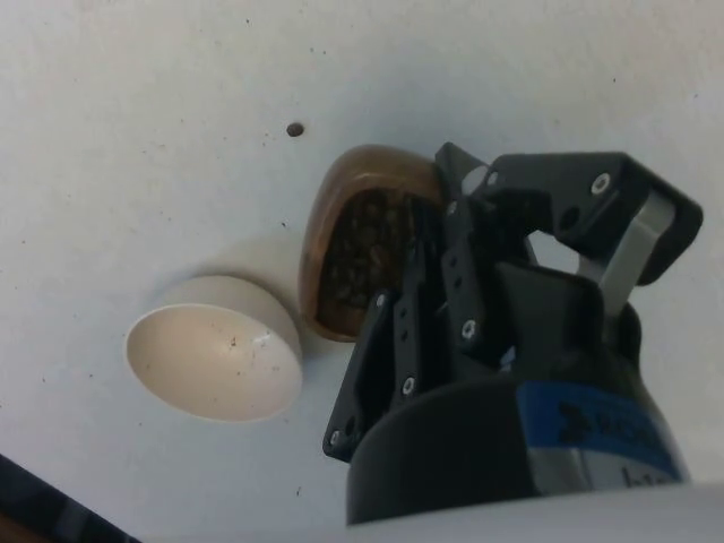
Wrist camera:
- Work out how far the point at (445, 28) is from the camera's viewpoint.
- About 13.5 in.
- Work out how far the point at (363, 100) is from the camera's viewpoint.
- About 14.7 in.
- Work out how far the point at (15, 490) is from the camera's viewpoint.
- About 30.5 in.
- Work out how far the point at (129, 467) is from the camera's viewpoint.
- About 25.9 in.
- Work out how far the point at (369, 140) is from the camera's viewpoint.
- About 15.4 in.
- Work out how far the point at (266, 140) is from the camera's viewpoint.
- About 15.7 in.
